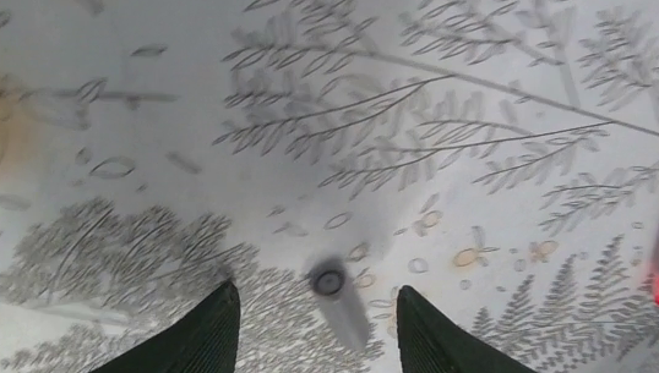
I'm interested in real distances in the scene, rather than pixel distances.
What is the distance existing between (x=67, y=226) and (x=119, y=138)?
0.03 meters

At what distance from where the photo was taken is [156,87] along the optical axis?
0.352 feet

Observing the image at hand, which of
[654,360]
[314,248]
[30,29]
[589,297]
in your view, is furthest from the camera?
[654,360]

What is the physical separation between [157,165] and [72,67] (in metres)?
0.03

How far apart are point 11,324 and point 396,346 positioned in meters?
0.13

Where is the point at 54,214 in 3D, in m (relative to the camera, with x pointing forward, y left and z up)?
(0.116, 0.061, -0.006)

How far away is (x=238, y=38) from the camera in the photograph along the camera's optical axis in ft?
0.35

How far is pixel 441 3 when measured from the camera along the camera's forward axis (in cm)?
11.6

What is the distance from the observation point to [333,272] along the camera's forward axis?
157mm

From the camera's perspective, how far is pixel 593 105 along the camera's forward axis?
150 mm

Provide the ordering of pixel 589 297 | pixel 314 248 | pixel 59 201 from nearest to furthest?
1. pixel 59 201
2. pixel 314 248
3. pixel 589 297

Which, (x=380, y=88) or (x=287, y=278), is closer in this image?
(x=380, y=88)

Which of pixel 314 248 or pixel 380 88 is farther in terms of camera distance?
pixel 314 248

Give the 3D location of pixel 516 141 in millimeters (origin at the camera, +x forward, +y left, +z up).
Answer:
(149, -52, 12)

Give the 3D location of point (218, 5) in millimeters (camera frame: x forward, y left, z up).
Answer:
(102, 21, 34)

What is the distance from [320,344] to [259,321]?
0.03 meters

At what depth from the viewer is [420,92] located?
0.13 meters

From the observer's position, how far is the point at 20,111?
0.333 feet

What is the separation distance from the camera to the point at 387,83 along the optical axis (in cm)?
12.4

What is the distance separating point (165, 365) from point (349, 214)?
7.1 cm

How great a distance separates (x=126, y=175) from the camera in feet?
0.38

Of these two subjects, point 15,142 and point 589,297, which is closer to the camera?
point 15,142

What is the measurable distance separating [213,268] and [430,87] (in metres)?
0.07
